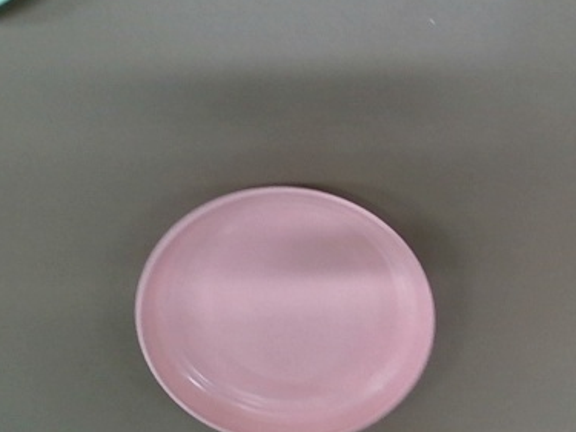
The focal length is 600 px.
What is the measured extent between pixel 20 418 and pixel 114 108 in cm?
25.4

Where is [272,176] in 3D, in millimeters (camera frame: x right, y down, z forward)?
(-9, -26, 393)

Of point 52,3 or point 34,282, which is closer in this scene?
point 52,3

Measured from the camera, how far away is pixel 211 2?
1.174 feet

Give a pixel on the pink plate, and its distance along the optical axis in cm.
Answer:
[284, 312], 42.5 cm

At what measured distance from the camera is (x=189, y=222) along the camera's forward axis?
0.38 metres

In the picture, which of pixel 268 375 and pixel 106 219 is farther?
pixel 268 375

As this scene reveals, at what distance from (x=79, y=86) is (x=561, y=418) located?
0.42 m

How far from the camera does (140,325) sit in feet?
1.33

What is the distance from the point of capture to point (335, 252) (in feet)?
1.34

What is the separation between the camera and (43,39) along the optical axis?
372 mm

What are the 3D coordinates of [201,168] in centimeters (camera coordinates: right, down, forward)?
(-5.4, -3.0, 39.4)

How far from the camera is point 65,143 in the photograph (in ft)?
1.29

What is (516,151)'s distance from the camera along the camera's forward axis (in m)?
0.38

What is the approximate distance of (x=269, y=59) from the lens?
367 mm

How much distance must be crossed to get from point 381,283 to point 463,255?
0.06 metres

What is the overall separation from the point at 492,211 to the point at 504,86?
0.274 ft

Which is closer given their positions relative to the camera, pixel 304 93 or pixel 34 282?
pixel 304 93
